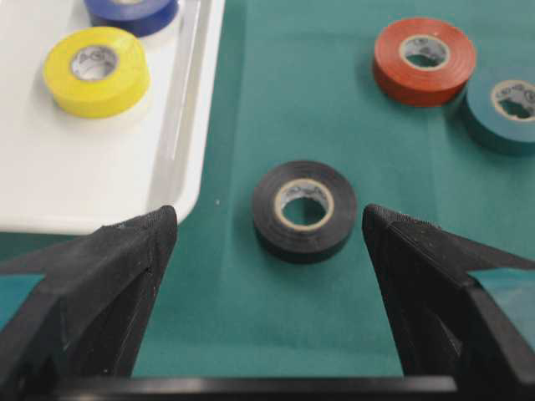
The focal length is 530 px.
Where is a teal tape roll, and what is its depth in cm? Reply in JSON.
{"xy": [500, 95], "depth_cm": 38.9}
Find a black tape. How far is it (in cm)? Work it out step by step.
Location: (296, 244)
Endpoints: (252, 212), (355, 212)
Size in pixels = 355 - 252 = 103 px
Real size ≈ 6.4 cm
Depth = focal length · real size / size in pixels = 530 · 6.4 / 103 = 32.9 cm
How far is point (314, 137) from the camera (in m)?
0.383
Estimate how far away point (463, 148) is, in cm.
37.6
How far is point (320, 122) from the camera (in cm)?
38.9
